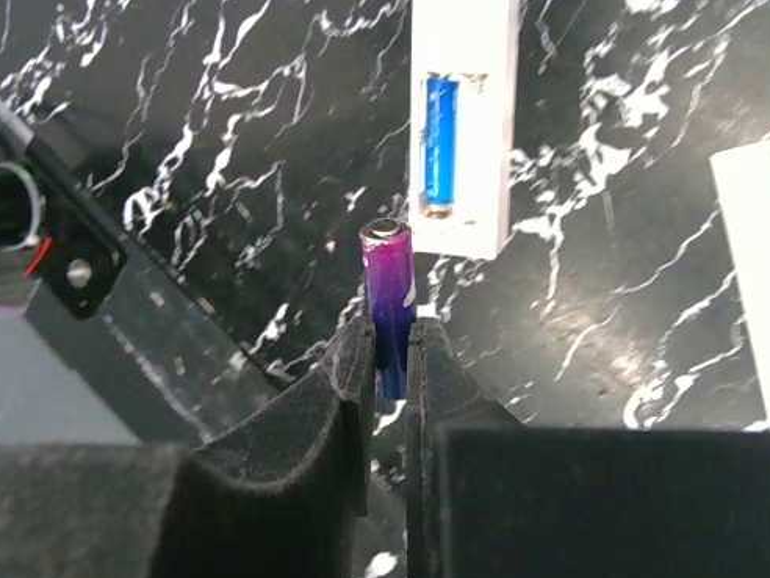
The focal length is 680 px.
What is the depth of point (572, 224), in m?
0.368
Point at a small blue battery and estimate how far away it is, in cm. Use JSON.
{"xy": [443, 90], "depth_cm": 20.9}
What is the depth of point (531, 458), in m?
0.033
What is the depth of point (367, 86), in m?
0.404
